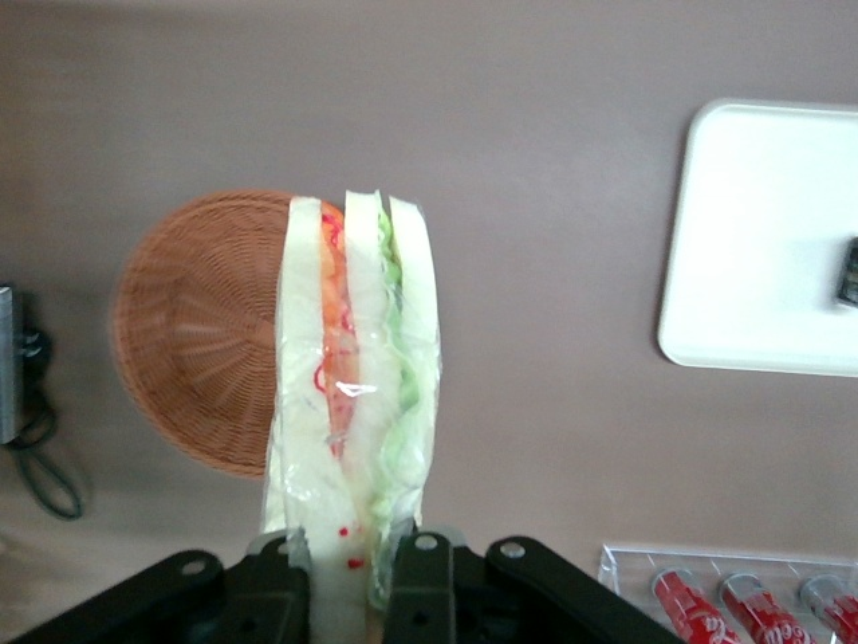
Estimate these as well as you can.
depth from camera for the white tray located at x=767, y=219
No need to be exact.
The white tray located at x=767, y=219 is at a depth of 0.53 metres.
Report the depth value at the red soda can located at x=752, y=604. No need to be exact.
The red soda can located at x=752, y=604 appears at a camera distance of 0.60 metres.
